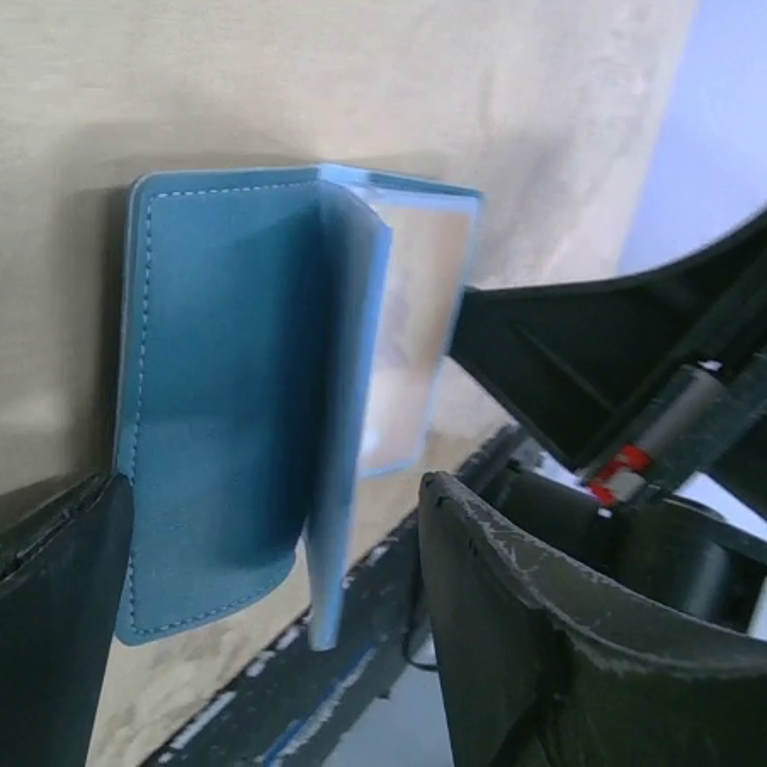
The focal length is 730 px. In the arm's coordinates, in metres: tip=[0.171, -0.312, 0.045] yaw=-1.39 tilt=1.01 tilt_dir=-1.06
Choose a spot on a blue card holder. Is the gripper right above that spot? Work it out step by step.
Blue card holder: at (257, 244)
Going straight down, the gripper lands at: (197, 454)
Offset right in the image ≈ 0.022 m
Offset up in the image ≈ 0.041 m
Image right, in the arm's axes = (cos(yaw), sin(yaw)) = (cos(-1.39), sin(-1.39)) = (0.180, -0.984)
Image up, in the arm's axes = (-sin(yaw), cos(yaw)) = (0.984, 0.180)
Move = offset right · image right + offset up · image up = 0.022 · (0.180, -0.984) + 0.041 · (0.984, 0.180) = (0.044, -0.014) m
Goal = tip + move = (0.171, -0.312) + (0.044, -0.014) = (0.215, -0.326) m
Length of the move = √(0.044² + (-0.014)²) = 0.046 m
Lined up (within 0.02 m)? 0.046 ≥ 0.02, so no
